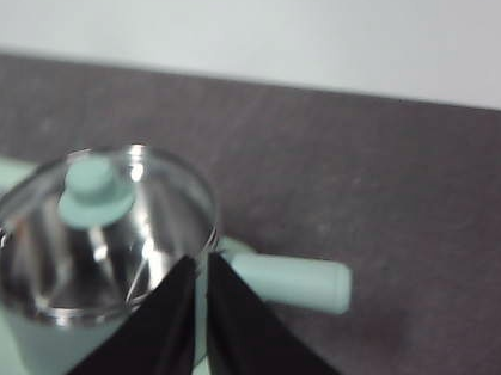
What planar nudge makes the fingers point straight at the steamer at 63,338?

left by 7.7 centimeters, down by 14.3 centimeters

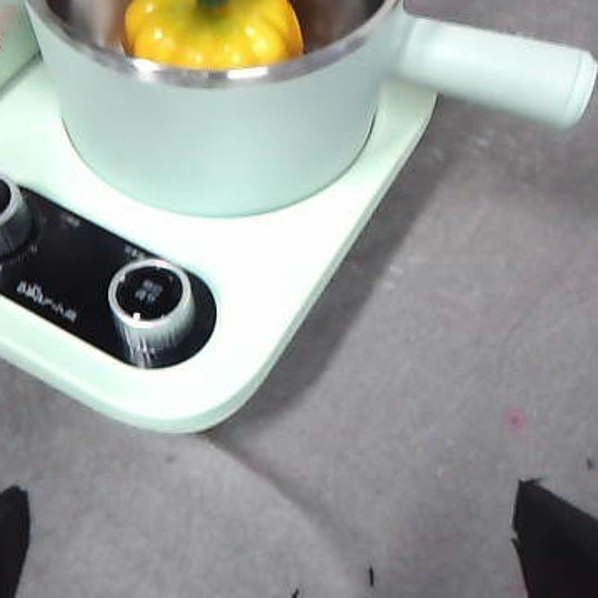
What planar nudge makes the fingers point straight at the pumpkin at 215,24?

left by 2.4 centimeters, up by 7.7 centimeters

